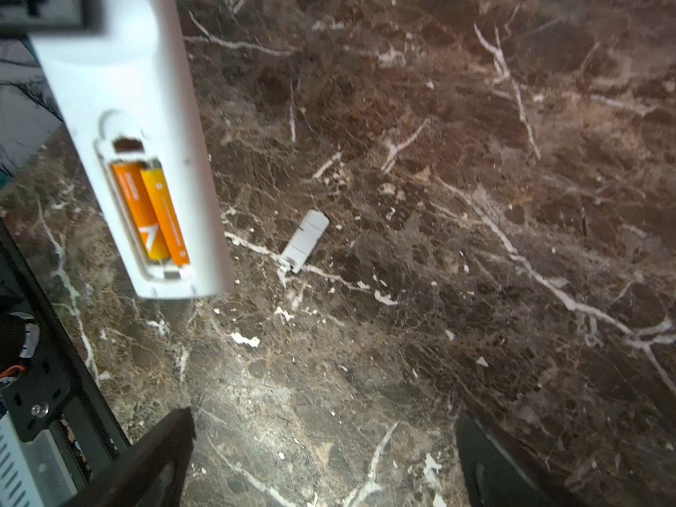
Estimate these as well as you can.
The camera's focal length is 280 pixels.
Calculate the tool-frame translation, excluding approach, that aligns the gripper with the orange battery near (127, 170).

left: 3.0in, then up: 2.6in

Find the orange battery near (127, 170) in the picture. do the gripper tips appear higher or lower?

lower

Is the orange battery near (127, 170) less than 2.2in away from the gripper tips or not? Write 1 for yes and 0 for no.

0

